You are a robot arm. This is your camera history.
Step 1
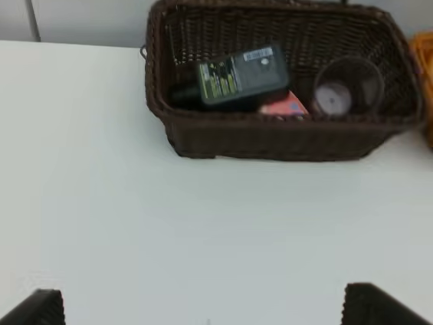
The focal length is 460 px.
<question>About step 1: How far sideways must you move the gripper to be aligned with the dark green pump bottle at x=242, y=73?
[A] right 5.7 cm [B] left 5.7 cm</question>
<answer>[A] right 5.7 cm</answer>
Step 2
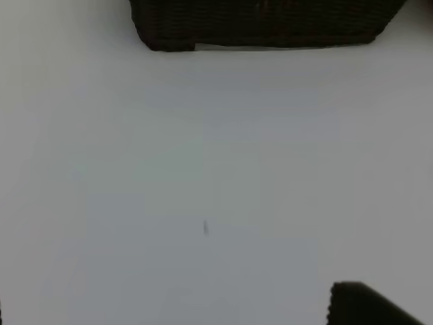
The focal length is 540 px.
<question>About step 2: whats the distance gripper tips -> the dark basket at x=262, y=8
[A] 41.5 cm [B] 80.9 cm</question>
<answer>[A] 41.5 cm</answer>
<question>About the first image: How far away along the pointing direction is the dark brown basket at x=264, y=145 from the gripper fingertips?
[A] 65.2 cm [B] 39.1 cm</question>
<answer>[B] 39.1 cm</answer>
